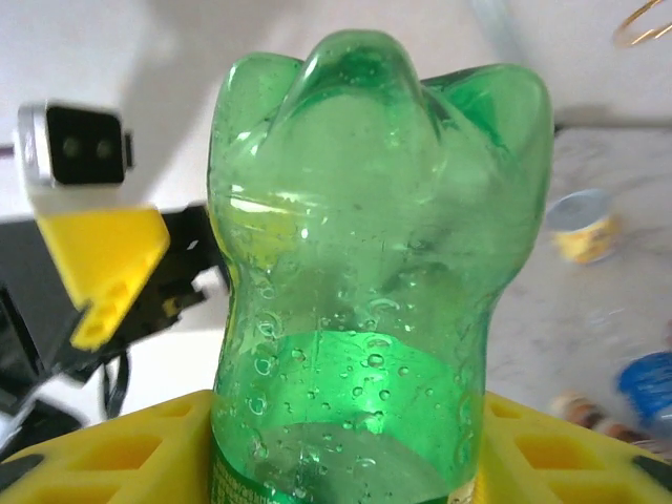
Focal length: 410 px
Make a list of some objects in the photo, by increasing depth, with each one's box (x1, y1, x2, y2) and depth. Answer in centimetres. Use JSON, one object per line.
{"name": "yellow tin can", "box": [546, 189, 620, 265], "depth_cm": 50.4}
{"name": "gold metal ring", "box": [614, 0, 672, 47], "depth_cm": 57.8}

